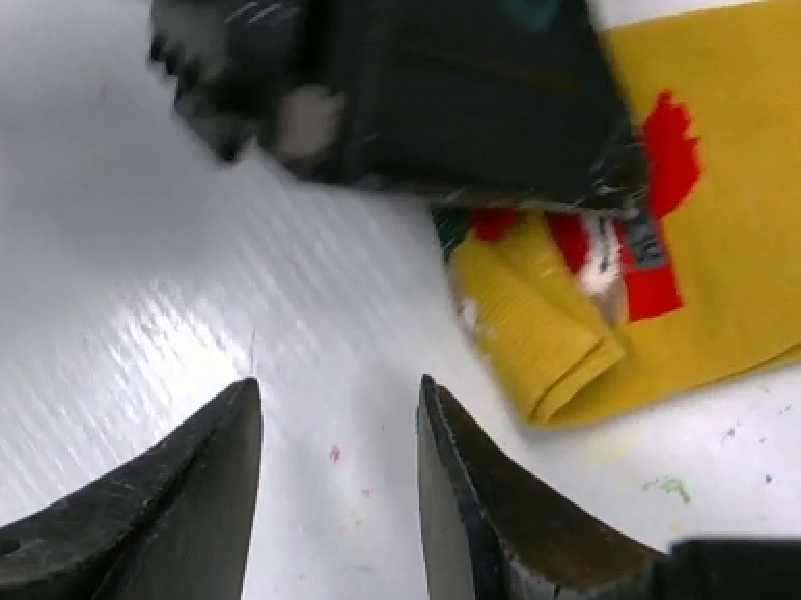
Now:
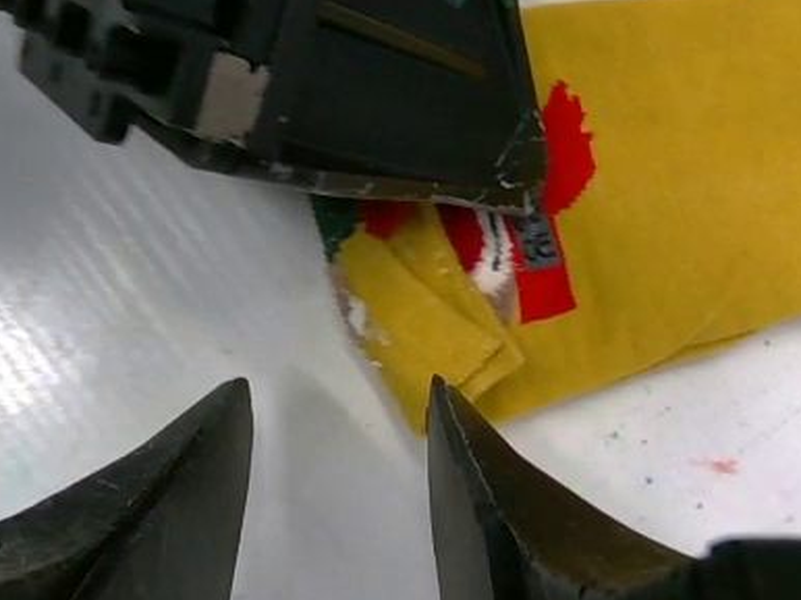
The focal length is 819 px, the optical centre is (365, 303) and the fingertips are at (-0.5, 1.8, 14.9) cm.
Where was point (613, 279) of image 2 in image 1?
[720, 278]
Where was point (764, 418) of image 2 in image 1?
out of view
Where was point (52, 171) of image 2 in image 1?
[213, 192]
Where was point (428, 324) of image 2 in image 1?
[532, 321]
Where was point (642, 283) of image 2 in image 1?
[751, 282]
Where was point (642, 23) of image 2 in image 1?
[749, 29]
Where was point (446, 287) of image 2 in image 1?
[549, 287]
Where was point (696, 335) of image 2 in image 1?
out of view
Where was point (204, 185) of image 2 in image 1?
[336, 200]
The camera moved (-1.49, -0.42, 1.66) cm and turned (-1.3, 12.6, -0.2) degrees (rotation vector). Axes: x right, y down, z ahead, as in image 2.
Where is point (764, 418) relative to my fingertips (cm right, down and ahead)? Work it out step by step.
Same point in image 1: out of view, so can't triangulate
Estimated depth ≈ 18.4 cm
Right of the camera = (x - centre x) · depth / focal length = (764 - 365) · 18.4 / 819 = 9.0 cm
Down from the camera = (y - centre y) · depth / focal length = (418 - 303) · 18.4 / 819 = 2.6 cm
From the fingertips = (right, down, depth) - fingertips = (9.0, 2.6, 18.4) - (-0.5, 1.8, 14.9) = (9.5, 0.8, 3.5) cm
Between the fingers? no
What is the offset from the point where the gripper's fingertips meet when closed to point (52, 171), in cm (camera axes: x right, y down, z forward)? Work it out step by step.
Same point in image 1: (213, 192)
Lens distortion: small
Without the rotation = (213, 192) rotated by (1.3, -12.6, 0.2) degrees = (15, 164)
Parallax in x = 15 - 52 = -37 px
Pixels from centre = 15 - 365 = -350 px
Depth = (focal length · move right - pixels from centre · move ahead) / parallax = (819 · (-1.49) - (-350) · 1.66) / (-37) = (-1220.31 - (-581)) / (-37) = -639.31 / (-37) = 17.3 cm
Right of the camera = (x - centre x) · depth / focal length = (52 - 365) · 17.3 / 819 = -6.6 cm
Down from the camera = (y - centre y) · depth / focal length = (171 - 303) · 17.3 / 819 = -2.8 cm
From the fingertips = (right, down, depth) - fingertips = (-6.6, -2.8, 17.3) - (-0.5, 1.8, 14.9) = (-6.1, -4.6, 2.4) cm
Between the fingers? no
